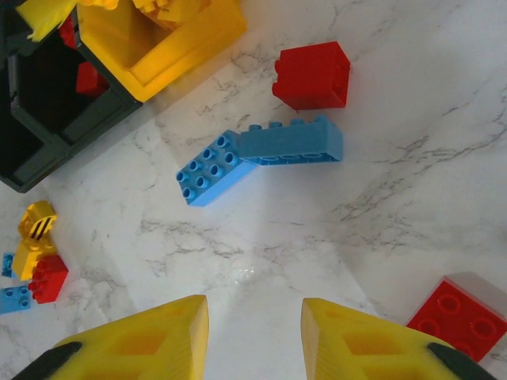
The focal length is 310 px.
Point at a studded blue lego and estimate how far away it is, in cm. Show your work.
Position in the image: (14, 298)
Opposite edges: (12, 287), (16, 310)
Apparent size = sqrt((16 - 12)**2 + (310 - 287)**2) = 23 px
Actual size ~ 3.0 cm
Distance from the camera = focal length * actual size / apparent size = 310 * 3.0 / 23 = 40.4 cm
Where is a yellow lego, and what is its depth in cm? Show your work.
Position in the image: (40, 217)
Opposite edges: (29, 237), (47, 202)
Apparent size = sqrt((47 - 29)**2 + (237 - 202)**2) = 39 px
Actual size ~ 4.7 cm
Distance from the camera = focal length * actual size / apparent size = 310 * 4.7 / 39 = 37.4 cm
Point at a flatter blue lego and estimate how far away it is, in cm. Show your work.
Position in the image: (217, 168)
Opposite edges: (200, 152), (227, 187)
Apparent size = sqrt((227 - 200)**2 + (187 - 152)**2) = 44 px
Actual size ~ 3.5 cm
Distance from the camera = focal length * actual size / apparent size = 310 * 3.5 / 44 = 24.7 cm
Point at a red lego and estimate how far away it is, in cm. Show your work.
Position in the image: (314, 71)
Opposite edges: (278, 78), (348, 73)
Apparent size = sqrt((348 - 278)**2 + (78 - 73)**2) = 70 px
Actual size ~ 4.7 cm
Distance from the camera = focal length * actual size / apparent size = 310 * 4.7 / 70 = 20.8 cm
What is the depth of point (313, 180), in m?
0.220
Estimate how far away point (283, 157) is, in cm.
21.4
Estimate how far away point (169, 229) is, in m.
0.290
